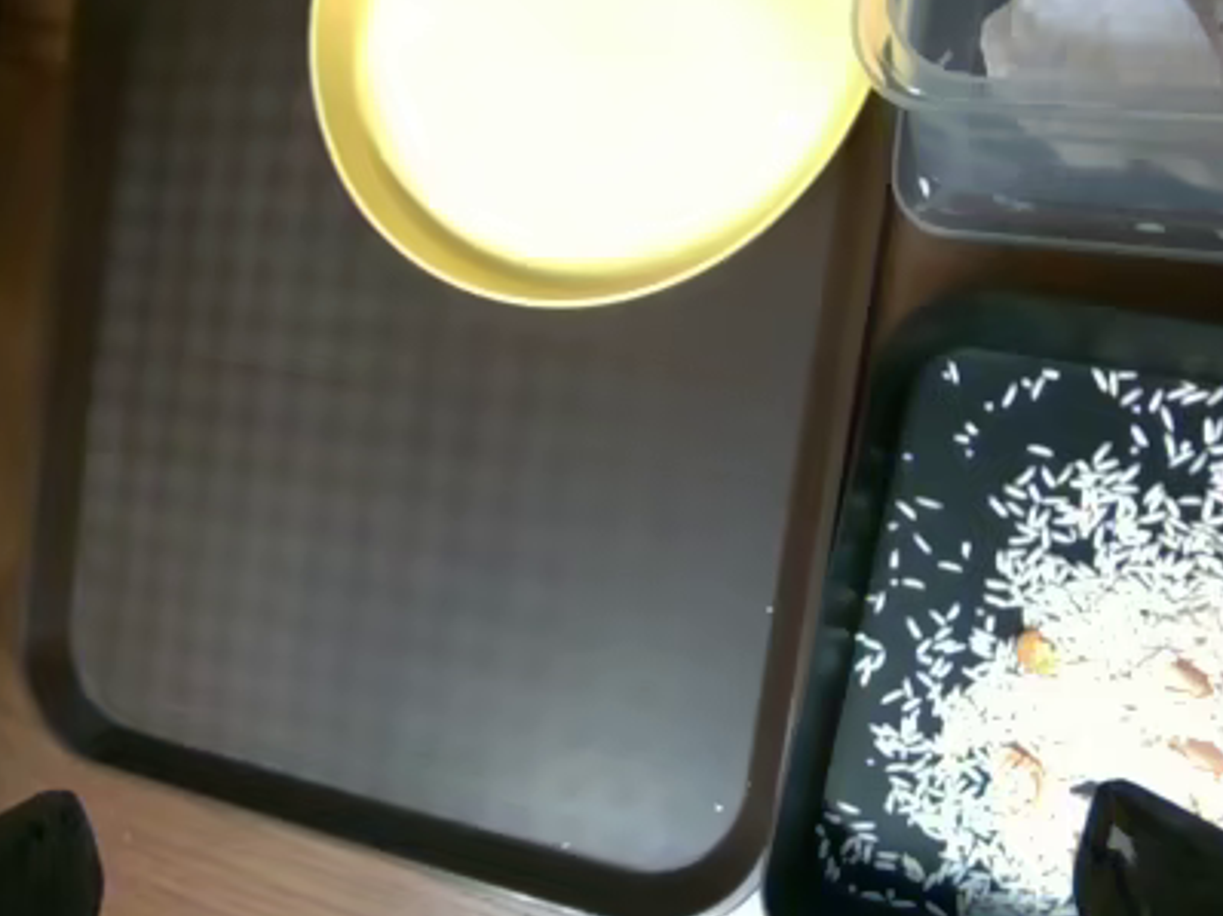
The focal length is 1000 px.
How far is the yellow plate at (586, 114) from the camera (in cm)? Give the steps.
Real size ≈ 16.4 cm
Edges: (326, 134), (841, 134)
Apparent size = 841 - 326 = 515 px
Depth = focal length · real size / apparent size = 1000 · 16.4 / 515 = 31.8 cm
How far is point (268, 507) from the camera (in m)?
0.361
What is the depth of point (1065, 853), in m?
0.275
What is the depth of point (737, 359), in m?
0.303
